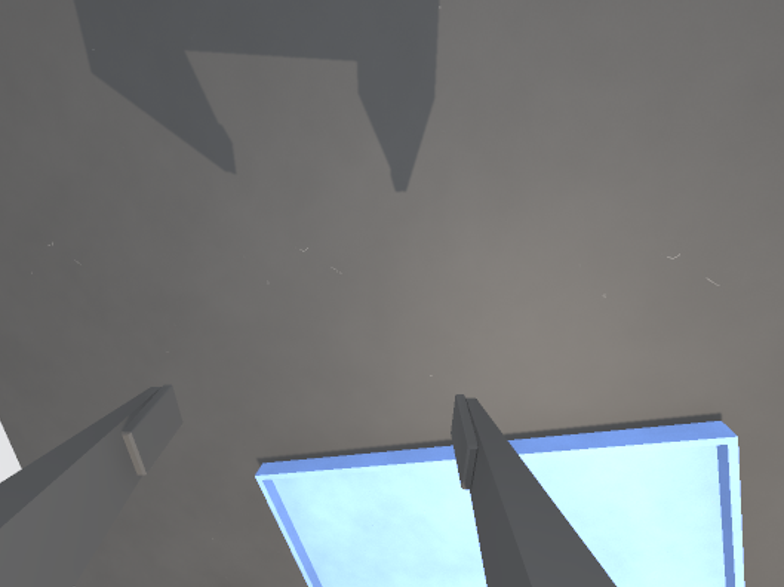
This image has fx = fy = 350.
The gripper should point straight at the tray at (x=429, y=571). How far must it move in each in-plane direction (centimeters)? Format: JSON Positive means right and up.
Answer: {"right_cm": 5.2, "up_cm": -22.7}
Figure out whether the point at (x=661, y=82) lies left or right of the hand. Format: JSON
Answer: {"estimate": "right"}
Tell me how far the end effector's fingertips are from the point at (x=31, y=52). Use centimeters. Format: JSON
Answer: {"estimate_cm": 25.9}
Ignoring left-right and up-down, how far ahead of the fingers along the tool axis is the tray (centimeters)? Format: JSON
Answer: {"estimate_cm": 8.1}
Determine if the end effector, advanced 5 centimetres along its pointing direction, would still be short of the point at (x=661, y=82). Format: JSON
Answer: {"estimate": true}
